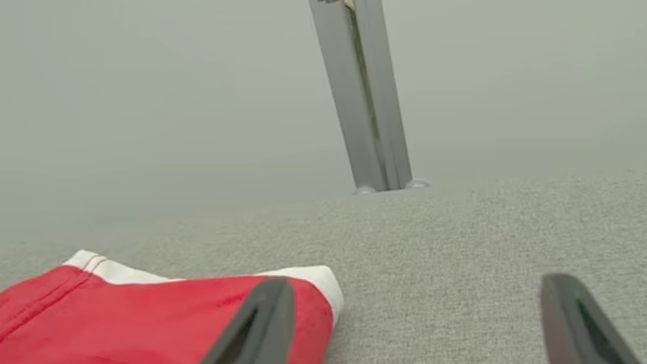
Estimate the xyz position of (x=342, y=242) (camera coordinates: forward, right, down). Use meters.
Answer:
(0.396, 0.013, 0.039)

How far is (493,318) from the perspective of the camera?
0.284 metres

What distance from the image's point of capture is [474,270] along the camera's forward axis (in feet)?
1.070

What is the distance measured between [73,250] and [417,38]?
0.425 m

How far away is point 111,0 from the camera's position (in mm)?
766

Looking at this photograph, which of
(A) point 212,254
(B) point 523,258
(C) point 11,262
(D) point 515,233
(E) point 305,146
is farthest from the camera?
(E) point 305,146

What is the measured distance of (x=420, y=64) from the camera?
28.21 inches

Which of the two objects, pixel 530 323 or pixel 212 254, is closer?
pixel 530 323

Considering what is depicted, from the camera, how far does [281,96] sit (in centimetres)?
77.0

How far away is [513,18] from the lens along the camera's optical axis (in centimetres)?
67.1

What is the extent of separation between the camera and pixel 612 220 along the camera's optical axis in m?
0.345

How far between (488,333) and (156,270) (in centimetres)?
23.5

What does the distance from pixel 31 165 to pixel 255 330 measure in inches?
35.07

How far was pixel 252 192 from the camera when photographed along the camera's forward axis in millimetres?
834

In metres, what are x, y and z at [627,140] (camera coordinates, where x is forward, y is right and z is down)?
(0.695, 0.357, -0.050)

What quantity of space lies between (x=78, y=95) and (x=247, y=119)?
222mm

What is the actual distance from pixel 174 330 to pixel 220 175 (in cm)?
58.3

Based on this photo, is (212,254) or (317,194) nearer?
(212,254)

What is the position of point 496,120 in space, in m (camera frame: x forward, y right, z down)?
(0.722, 0.206, -0.072)

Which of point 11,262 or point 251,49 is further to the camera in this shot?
point 251,49

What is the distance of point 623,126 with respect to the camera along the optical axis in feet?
2.260

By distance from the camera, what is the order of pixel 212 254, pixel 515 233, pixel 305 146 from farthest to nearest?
pixel 305 146
pixel 212 254
pixel 515 233

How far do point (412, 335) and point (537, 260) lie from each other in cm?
8.5
